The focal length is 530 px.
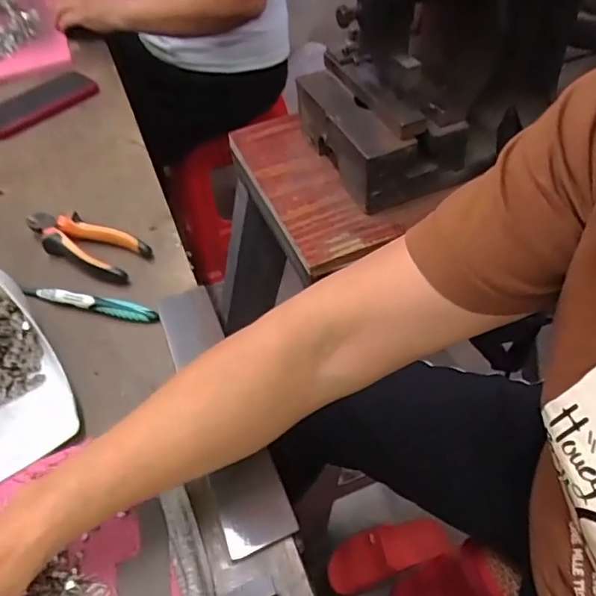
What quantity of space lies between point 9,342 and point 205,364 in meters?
0.23

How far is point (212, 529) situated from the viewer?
37.5 centimetres

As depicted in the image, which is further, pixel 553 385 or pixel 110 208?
pixel 110 208

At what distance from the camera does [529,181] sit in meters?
0.28

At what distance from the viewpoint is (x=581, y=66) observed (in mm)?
617

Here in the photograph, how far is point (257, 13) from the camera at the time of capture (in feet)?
3.08

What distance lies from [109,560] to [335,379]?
0.19 m

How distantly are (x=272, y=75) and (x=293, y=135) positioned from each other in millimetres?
591

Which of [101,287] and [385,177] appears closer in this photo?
[101,287]

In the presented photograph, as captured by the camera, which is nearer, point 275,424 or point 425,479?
point 275,424

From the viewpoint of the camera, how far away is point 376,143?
0.58m

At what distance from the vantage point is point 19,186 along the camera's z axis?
0.66 m

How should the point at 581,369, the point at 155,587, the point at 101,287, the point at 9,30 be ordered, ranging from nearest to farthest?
the point at 581,369 → the point at 155,587 → the point at 101,287 → the point at 9,30

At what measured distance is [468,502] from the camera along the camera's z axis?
60.6 centimetres

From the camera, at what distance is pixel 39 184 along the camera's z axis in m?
0.65

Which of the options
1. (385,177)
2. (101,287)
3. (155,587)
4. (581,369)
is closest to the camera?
(581,369)

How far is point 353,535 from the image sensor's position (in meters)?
1.03

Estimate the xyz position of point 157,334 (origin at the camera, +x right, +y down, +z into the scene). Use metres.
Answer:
(-0.132, 0.035, 0.494)

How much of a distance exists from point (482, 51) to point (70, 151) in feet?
1.72

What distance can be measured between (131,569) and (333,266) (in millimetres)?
355

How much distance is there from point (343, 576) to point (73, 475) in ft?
2.52

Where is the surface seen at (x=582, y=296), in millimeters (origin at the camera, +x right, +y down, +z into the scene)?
(150, -1, 278)

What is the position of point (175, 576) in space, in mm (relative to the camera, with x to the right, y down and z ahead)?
(-80, 182, 345)
